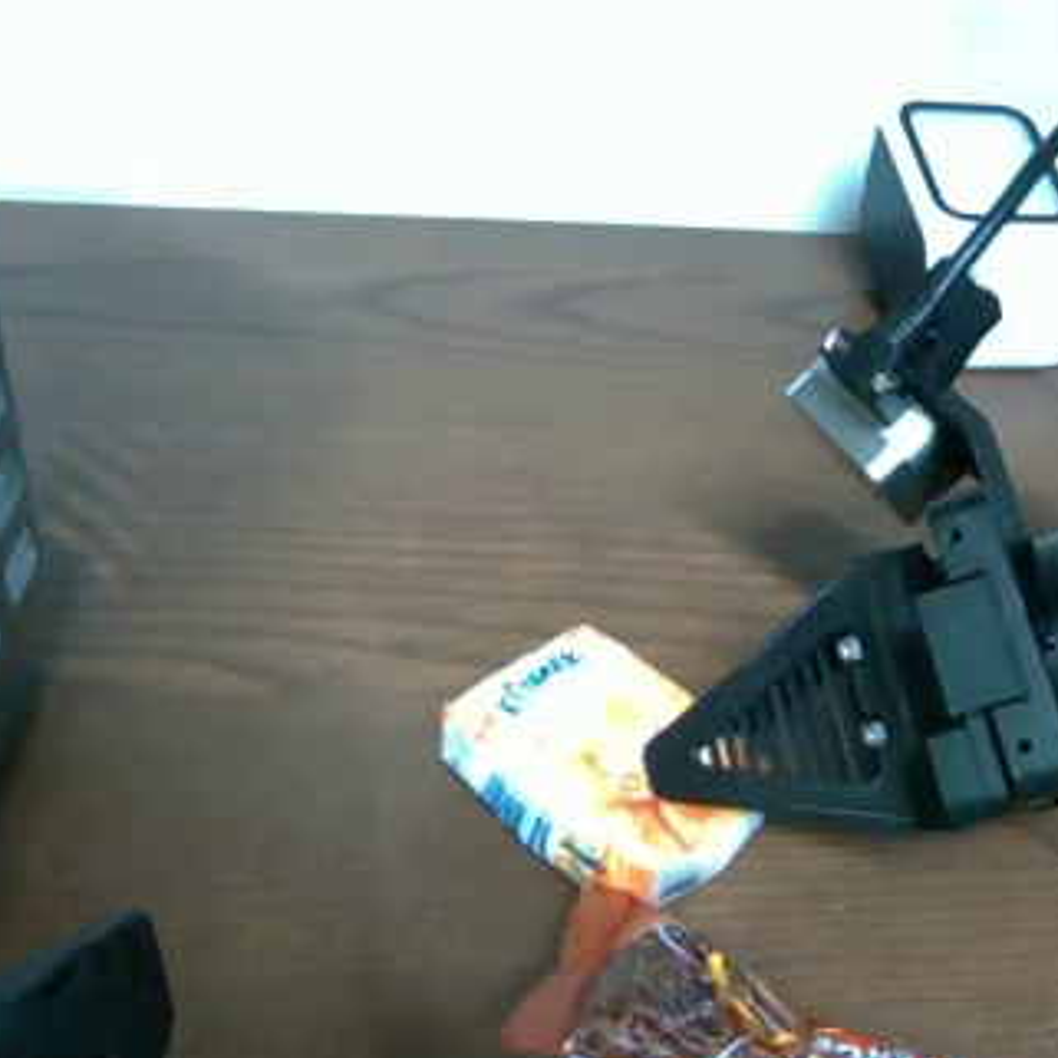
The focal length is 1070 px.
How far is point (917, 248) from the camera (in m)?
0.477
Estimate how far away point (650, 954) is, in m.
0.235
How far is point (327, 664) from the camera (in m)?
0.326
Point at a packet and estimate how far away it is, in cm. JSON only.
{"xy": [545, 730], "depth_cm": 28.0}
